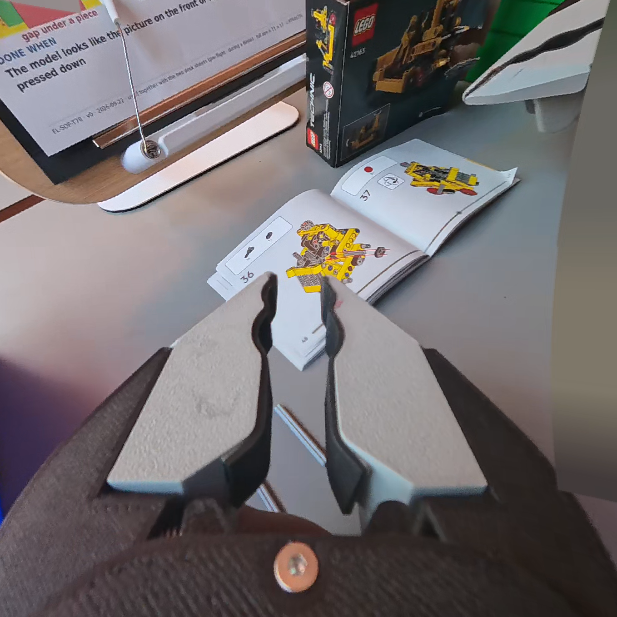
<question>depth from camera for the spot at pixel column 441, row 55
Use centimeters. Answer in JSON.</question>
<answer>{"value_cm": 31.4}</answer>
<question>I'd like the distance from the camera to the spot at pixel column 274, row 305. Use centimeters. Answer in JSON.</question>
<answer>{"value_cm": 12.5}</answer>
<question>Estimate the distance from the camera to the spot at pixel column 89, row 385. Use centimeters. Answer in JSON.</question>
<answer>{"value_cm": 21.6}</answer>
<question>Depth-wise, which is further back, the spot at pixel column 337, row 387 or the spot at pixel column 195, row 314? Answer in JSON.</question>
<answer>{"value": "spot at pixel column 195, row 314"}</answer>
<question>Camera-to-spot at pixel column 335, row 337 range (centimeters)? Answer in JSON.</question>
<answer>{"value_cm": 10.5}</answer>
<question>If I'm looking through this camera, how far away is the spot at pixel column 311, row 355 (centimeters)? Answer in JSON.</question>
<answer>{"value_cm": 21.0}</answer>
